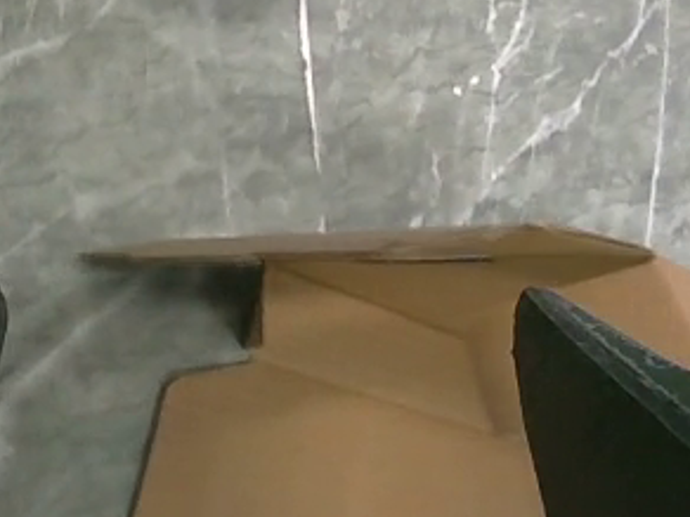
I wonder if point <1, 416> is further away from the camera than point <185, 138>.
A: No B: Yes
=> A
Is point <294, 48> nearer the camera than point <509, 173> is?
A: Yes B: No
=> A
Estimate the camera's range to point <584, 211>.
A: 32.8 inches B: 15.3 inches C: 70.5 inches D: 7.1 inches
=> B
